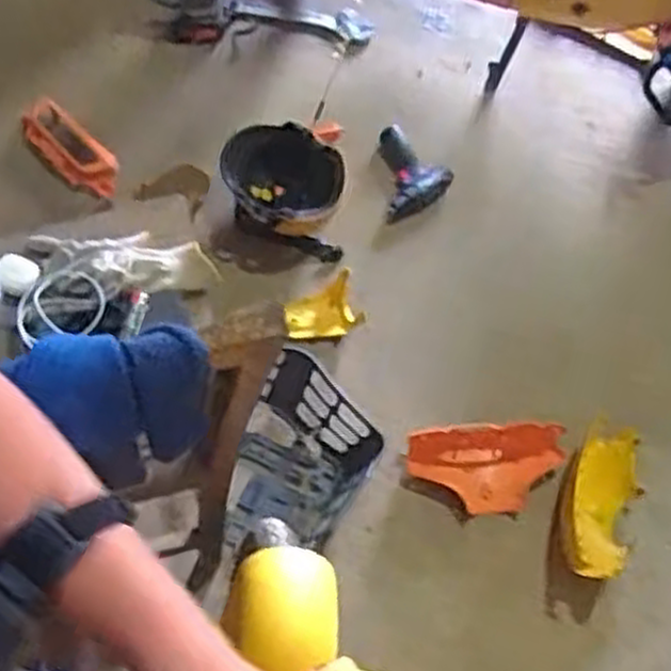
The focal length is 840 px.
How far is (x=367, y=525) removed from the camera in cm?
156.0

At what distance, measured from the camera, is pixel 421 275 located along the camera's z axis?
5.779ft

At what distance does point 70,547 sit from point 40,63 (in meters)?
1.892

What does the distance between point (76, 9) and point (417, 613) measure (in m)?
1.600

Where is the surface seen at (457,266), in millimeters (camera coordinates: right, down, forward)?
(253, -143, 1775)

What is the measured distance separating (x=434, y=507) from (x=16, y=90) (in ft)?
4.697

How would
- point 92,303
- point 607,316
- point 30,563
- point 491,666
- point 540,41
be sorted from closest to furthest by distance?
1. point 30,563
2. point 92,303
3. point 491,666
4. point 607,316
5. point 540,41

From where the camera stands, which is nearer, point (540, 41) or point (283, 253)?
point (283, 253)

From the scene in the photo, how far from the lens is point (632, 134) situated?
201.6 cm

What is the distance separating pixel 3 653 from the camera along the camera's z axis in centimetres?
44.2

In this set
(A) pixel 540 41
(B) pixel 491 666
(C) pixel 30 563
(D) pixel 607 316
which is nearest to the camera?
(C) pixel 30 563

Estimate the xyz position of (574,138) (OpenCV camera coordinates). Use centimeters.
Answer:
(57.4, -47.3, 207.1)

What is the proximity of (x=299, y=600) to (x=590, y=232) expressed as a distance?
1092 millimetres

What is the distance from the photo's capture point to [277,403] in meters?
1.591

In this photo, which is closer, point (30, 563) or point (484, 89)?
point (30, 563)

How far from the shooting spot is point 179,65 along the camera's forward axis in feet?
6.745

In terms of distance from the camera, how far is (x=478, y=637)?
1504mm

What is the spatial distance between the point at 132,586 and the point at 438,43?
1.855m

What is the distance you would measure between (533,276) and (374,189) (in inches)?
16.48

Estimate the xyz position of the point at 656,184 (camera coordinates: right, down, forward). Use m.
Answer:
(0.724, -0.340, 1.942)

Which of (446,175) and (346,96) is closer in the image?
(446,175)

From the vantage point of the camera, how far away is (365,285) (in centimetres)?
175.1

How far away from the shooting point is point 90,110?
208.0 cm
